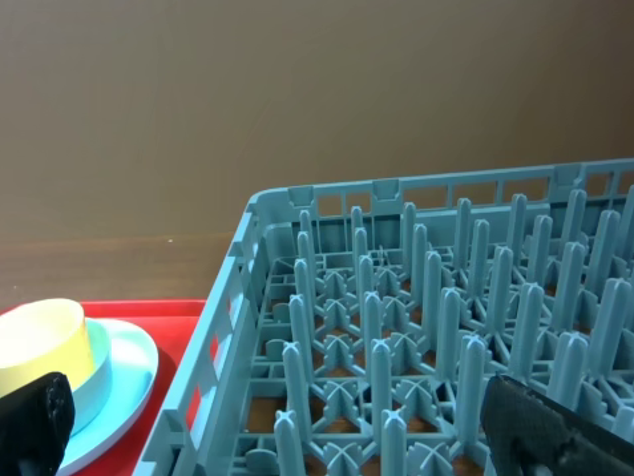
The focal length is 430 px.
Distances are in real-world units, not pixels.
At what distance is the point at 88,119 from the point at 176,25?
0.19 meters

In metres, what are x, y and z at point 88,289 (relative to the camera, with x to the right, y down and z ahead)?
(-0.289, 0.065, 0.520)

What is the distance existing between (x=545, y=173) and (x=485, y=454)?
0.970 ft

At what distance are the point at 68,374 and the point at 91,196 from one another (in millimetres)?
431

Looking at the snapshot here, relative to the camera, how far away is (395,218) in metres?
0.48

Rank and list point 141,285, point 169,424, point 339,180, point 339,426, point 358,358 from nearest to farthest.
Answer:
1. point 169,424
2. point 339,426
3. point 358,358
4. point 141,285
5. point 339,180

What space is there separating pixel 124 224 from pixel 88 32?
27.4cm

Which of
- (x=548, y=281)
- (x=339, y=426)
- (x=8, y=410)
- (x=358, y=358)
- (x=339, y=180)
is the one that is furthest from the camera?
(x=339, y=180)

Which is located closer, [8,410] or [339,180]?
[8,410]

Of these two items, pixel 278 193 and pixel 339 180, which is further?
pixel 339 180

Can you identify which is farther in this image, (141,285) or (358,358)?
(141,285)

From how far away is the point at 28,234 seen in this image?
672 mm

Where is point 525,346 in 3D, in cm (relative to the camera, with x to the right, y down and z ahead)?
(13.8, 7.2, 30.0)

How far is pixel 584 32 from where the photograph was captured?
520mm

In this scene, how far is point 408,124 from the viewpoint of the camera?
0.57 m

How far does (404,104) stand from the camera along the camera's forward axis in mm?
560

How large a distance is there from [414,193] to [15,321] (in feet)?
1.32

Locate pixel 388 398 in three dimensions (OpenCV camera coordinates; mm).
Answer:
(43, 98, 269)

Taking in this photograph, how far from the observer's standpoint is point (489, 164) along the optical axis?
58.9 centimetres

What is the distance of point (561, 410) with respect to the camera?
0.08 metres

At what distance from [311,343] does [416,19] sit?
39.8 cm

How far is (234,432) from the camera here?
10.94 inches

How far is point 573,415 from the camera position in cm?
7.7
